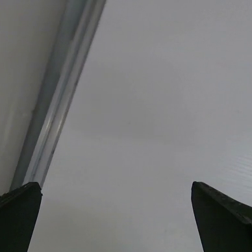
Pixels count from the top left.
The approach-axis offset between the TCP and the metal rail at pixel [54, 110] is 0.267 m.
